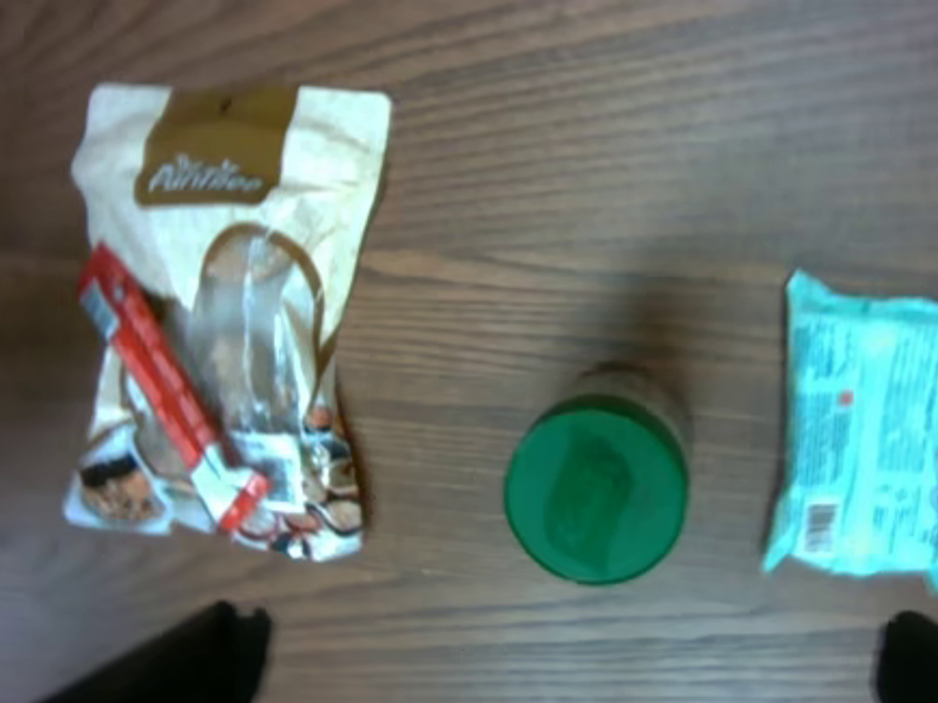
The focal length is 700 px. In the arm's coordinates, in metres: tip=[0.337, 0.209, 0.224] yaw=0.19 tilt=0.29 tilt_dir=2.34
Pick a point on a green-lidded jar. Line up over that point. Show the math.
Green-lidded jar: at (599, 463)
Where the gripper would land: (647, 392)
Error right in the image ≈ -0.014 m
Error up in the image ≈ -0.020 m
Image right, in the arm's axes = (cos(yaw), sin(yaw)) = (cos(0.19), sin(0.19)) = (0.982, 0.189)
Image up, in the arm's axes = (-sin(yaw), cos(yaw)) = (-0.189, 0.982)
Move = error right · image right + error up · image up = -0.014 · (0.982, 0.189) + (-0.020) · (-0.189, 0.982) = (-0.010, -0.022) m
Goal = tip + move = (0.337, 0.209) + (-0.010, -0.022) = (0.327, 0.187) m
Distance to move = √((-0.010)² + (-0.022)²) = 0.024 m
Lined up before the move (within 0.02 m)? 0.024 ≥ 0.02, so no
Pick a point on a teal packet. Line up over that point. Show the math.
Teal packet: at (887, 355)
Where the gripper would land: (647, 392)
Error right in the image ≈ 0.092 m
Error up in the image ≈ 0.014 m
Image right, in the arm's axes = (cos(yaw), sin(yaw)) = (cos(0.19), sin(0.19)) = (0.982, 0.189)
Image up, in the arm's axes = (-sin(yaw), cos(yaw)) = (-0.189, 0.982)
Move = error right · image right + error up · image up = 0.092 · (0.982, 0.189) + 0.014 · (-0.189, 0.982) = (0.088, 0.031) m
Goal = tip + move = (0.337, 0.209) + (0.088, 0.031) = (0.425, 0.240) m
Distance to move = √(0.088² + 0.031²) = 0.093 m
Lined up before the move (within 0.02 m)? 0.093 ≥ 0.02, so no
